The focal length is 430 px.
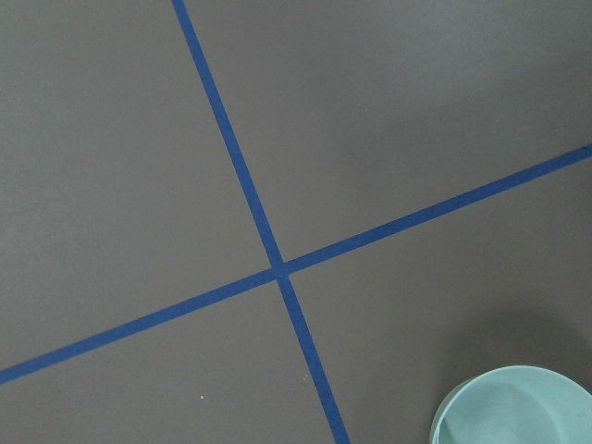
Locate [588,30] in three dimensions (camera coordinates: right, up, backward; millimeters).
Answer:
(236, 156, -343)

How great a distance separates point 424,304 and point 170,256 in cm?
18.4

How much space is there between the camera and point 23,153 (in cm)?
32.5

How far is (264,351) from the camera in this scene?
29.6 centimetres

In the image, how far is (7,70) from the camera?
33.8cm

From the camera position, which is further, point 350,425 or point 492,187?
point 492,187

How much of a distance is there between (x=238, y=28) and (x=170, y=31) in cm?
5.4

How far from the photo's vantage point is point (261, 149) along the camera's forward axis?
0.324 m

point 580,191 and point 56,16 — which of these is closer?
point 580,191

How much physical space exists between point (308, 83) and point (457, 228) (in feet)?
0.516

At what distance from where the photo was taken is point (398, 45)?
341 millimetres

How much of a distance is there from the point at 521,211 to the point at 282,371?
20.7 centimetres

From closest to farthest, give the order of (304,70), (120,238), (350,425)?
(350,425)
(120,238)
(304,70)

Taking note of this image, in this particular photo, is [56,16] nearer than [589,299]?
No

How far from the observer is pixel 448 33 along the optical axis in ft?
1.126

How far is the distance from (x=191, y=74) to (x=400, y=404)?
28.8 cm

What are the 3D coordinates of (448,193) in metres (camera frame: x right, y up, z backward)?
(0.113, 0.022, -0.318)

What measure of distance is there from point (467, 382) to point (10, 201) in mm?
351

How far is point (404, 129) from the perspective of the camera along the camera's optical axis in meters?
0.328

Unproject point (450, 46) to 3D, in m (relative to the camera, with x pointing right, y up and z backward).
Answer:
(0.122, 0.141, -0.341)

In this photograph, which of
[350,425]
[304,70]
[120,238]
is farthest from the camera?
[304,70]

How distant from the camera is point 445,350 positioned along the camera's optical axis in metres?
0.296

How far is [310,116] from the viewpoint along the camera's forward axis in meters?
0.330
